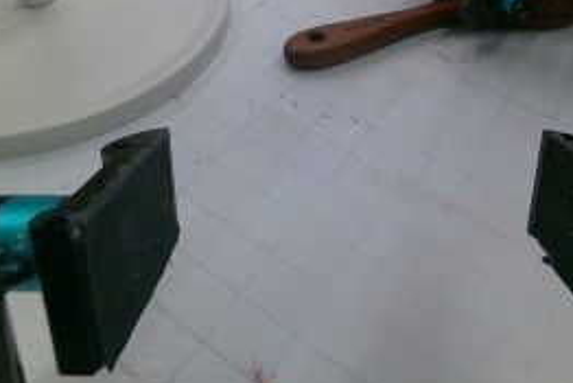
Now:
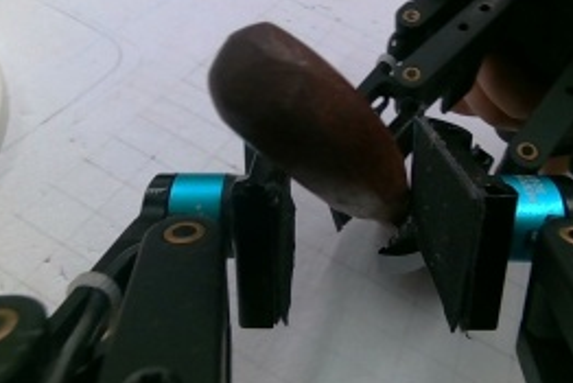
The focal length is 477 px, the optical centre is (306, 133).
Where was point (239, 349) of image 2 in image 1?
[445, 161]
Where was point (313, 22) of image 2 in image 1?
out of view
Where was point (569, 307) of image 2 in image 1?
on the gripper
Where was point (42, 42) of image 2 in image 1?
out of view
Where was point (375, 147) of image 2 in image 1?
on the gripper
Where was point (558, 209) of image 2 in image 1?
on the gripper
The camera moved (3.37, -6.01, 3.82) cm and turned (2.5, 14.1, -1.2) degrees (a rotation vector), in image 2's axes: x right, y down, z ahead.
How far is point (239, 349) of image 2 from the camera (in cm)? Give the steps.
In image 1: (445, 161)
Lens distortion: small
Without the rotation = (445, 161) rotated by (-2.5, -14.1, 1.2) degrees = (323, 182)
Shift in y = 182 - 349 = -167 px
Pixels from centre = 182 - 133 = 49 px
Depth = (focal length * move down - pixels from centre * move ahead) / shift = (477 * (-6.01) - 49 * 3.82) / (-167) = (-2866.77 - 187.18) / (-167) = -3053.95 / (-167) = 18.3 cm
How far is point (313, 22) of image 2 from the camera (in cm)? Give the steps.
In image 1: out of view, so can't triangulate
Depth ≈ 36.2 cm
